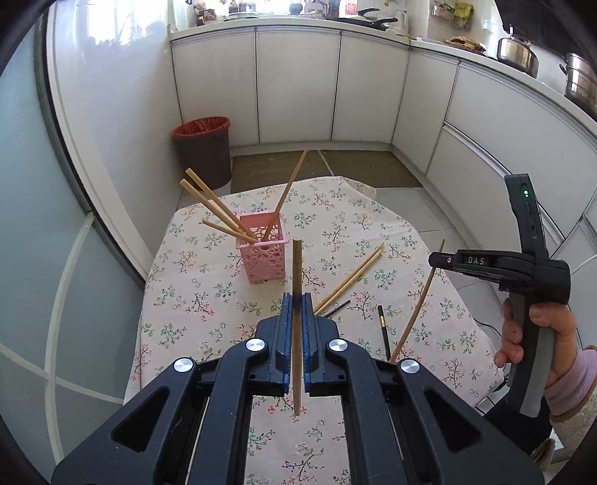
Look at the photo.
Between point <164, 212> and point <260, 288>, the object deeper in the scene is point <164, 212>.
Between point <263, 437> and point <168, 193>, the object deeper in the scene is point <168, 193>.
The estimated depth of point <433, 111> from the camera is 32.6 inches.
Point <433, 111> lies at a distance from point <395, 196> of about 19.1 inches.
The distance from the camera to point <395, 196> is 40.9 inches.
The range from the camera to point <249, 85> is 35.4 inches.
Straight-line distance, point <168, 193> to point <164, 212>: 3.7 inches.
